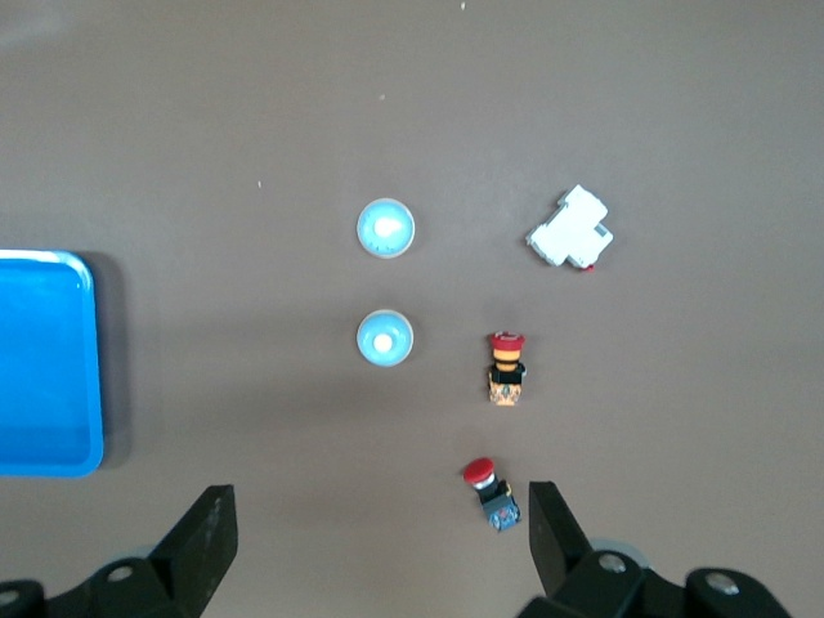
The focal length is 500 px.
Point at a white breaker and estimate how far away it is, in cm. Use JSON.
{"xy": [569, 231], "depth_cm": 52.2}
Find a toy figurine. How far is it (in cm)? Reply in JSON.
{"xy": [507, 367], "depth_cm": 54.8}
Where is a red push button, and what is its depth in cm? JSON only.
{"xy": [492, 493], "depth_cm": 57.0}
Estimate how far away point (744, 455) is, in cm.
57.4
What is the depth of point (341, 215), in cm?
56.1
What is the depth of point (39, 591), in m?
0.10
